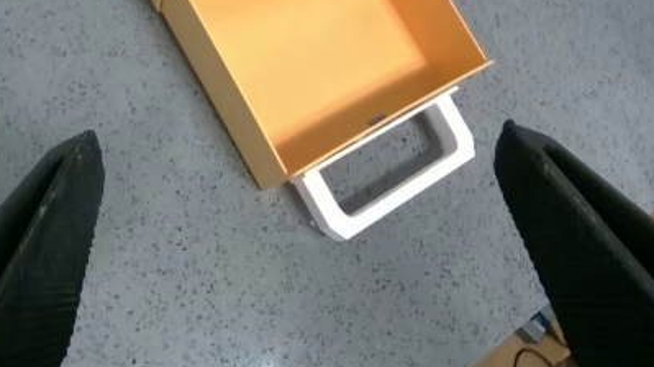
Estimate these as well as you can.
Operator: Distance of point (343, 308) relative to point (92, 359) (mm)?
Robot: 177 mm
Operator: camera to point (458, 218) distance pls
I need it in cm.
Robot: 45.3 cm
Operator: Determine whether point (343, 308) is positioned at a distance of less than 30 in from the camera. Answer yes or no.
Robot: Yes
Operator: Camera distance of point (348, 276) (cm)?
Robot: 40.4 cm
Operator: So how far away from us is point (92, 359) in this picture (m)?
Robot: 0.321 m
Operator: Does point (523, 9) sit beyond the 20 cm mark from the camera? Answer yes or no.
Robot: Yes
